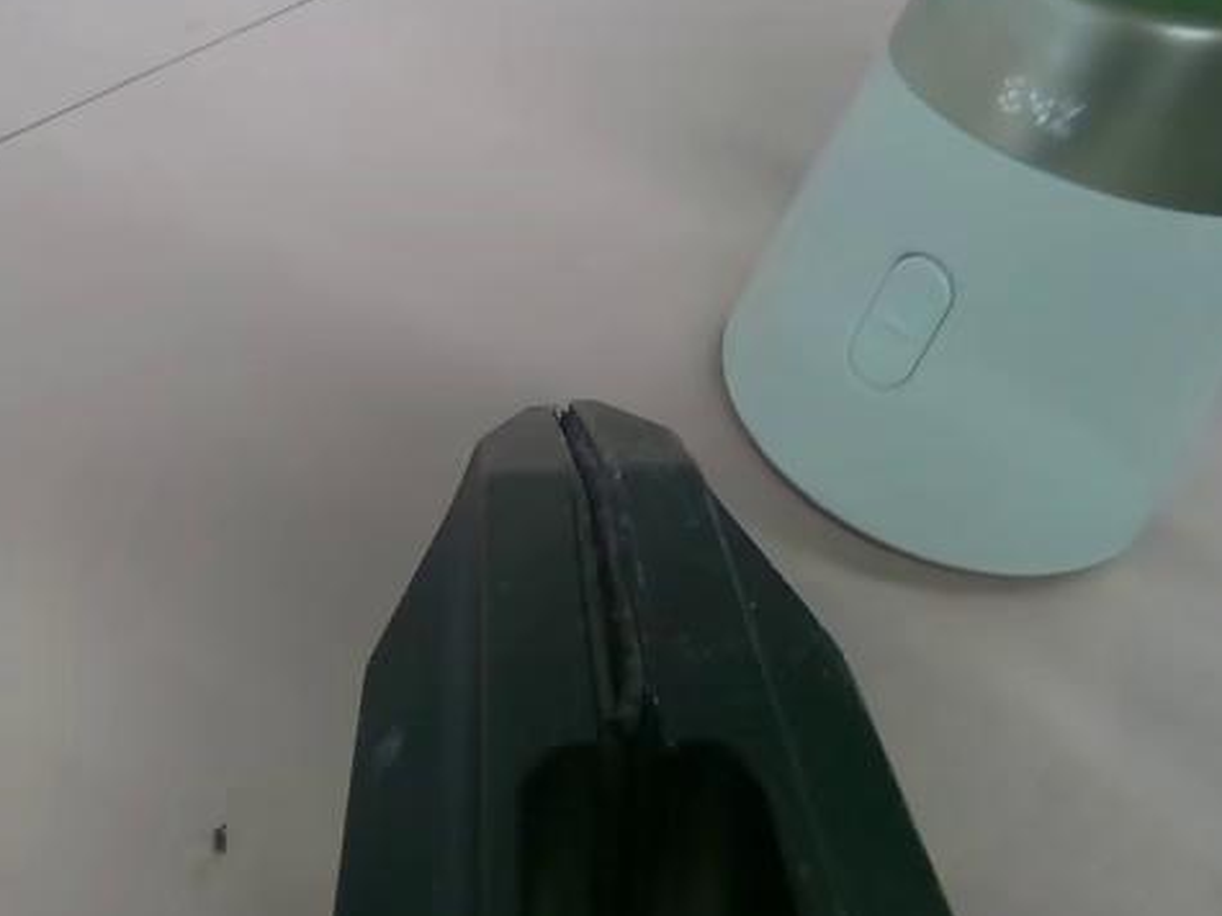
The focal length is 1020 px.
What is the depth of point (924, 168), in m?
0.143
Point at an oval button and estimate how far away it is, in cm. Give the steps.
Pixel: (901, 320)
Endpoints: (866, 382), (935, 262)
Span in the image = sqrt((935 - 866)**2 + (382 - 262)**2) = 138 px
True span ~ 2.2 cm
Distance = focal length * true span / span in the image = 1020 * 2.2 / 138 = 16.3 cm
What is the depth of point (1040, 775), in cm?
14.0
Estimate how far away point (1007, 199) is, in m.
0.137
